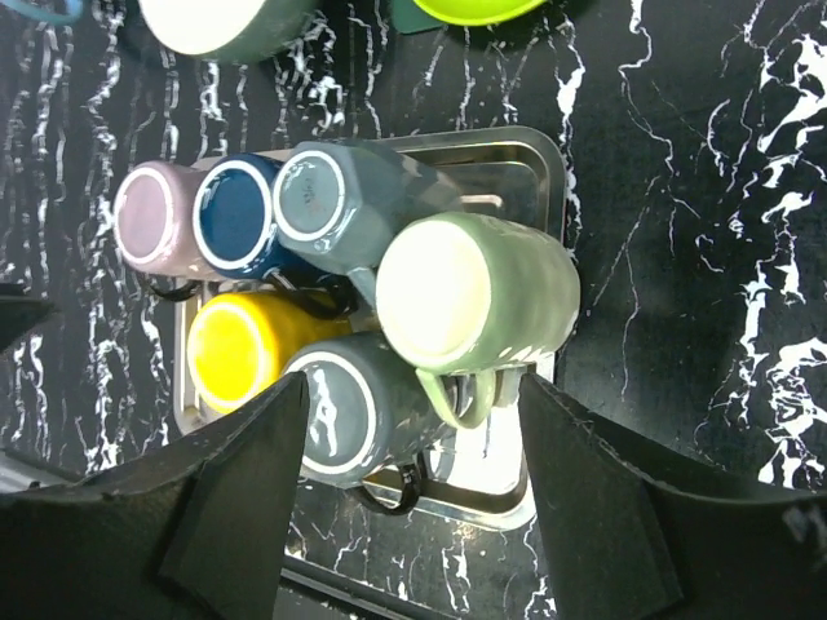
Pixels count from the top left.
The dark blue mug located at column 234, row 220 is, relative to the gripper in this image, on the left.
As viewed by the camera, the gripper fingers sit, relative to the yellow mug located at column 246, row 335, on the right.
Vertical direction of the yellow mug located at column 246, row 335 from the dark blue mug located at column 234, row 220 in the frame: down
